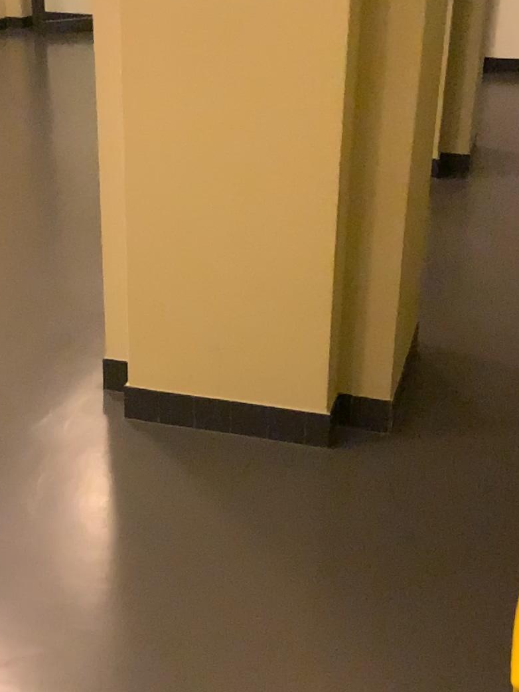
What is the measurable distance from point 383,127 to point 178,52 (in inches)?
19.8

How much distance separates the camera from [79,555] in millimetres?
2271

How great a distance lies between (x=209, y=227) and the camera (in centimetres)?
256

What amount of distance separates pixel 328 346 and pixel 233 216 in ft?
1.31

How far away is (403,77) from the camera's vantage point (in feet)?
7.89

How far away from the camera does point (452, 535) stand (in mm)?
2380

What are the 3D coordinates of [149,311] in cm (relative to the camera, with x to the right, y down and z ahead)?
(-28, -9, 272)

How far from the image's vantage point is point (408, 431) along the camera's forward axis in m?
2.80

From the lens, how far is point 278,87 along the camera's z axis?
238 cm

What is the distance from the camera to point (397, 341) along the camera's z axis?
2723 mm

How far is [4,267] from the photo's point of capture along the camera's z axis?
12.5ft

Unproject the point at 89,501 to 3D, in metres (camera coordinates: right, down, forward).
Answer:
(-0.40, 0.36, 2.47)

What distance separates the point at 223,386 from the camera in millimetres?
2734

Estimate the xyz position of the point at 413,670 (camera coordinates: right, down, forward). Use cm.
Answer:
(28, 60, 199)
